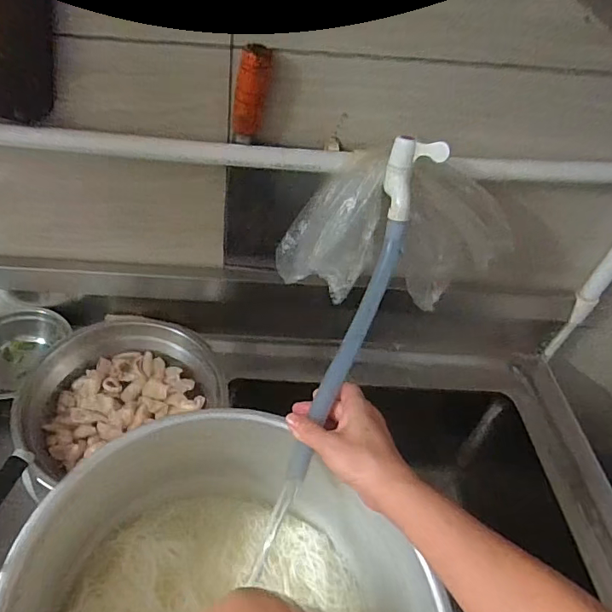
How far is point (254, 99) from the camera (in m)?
0.525
